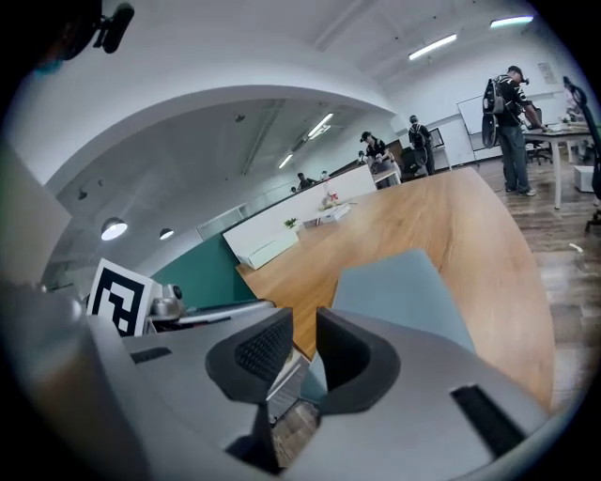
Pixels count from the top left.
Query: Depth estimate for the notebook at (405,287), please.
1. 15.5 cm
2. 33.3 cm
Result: 1
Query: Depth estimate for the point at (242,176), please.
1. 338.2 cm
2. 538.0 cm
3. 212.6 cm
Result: 2
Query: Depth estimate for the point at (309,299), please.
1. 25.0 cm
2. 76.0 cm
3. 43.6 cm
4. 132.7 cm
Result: 1
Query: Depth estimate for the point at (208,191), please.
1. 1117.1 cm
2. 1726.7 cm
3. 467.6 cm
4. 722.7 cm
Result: 3
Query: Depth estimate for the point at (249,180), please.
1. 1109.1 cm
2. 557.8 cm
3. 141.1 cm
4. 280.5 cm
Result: 2
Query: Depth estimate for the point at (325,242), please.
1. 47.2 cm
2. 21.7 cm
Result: 1
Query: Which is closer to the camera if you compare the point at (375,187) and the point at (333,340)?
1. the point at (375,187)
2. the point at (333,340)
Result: 2
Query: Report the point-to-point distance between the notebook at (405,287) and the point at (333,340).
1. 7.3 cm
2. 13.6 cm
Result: 2
